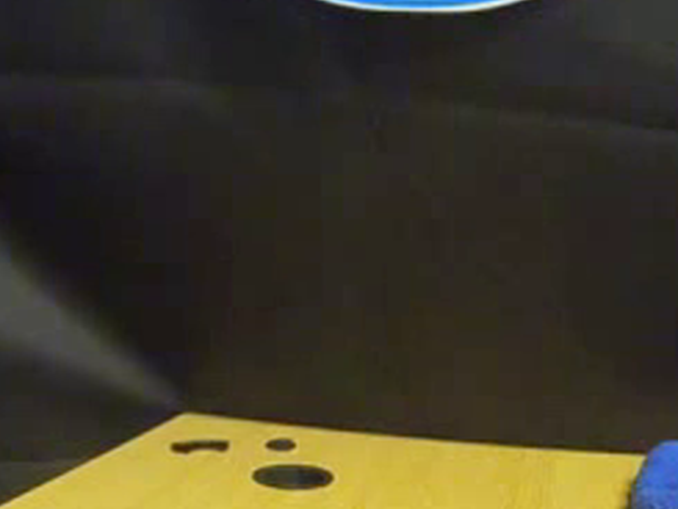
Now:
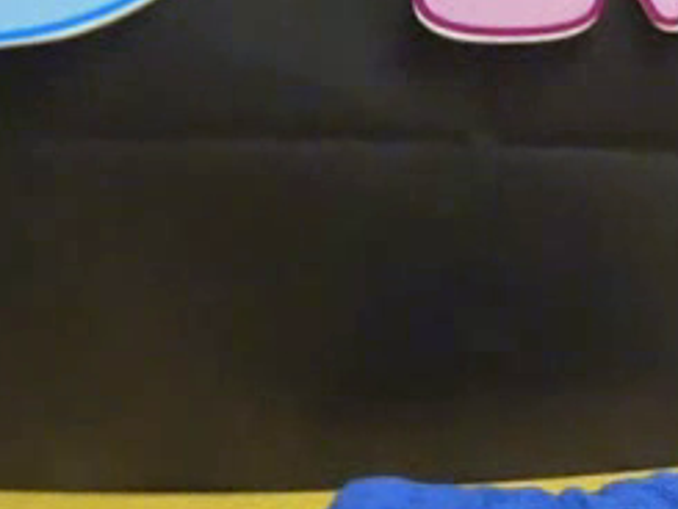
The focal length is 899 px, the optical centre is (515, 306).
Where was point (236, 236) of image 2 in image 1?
[600, 211]
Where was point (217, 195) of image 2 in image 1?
[588, 171]
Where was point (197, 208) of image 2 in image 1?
[568, 182]
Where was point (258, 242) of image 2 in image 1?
[619, 218]
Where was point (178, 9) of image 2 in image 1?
out of view
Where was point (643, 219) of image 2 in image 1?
out of view
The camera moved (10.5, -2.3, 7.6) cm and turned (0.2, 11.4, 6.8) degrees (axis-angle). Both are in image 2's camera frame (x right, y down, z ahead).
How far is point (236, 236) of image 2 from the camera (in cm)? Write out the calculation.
Match in image 1: (600, 211)
Lens distortion: too large to triangulate
Depth by eye ≈ 56.4 cm
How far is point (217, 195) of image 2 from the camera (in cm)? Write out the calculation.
Match in image 1: (588, 171)
Lens distortion: too large to triangulate
Depth by eye ≈ 55.3 cm
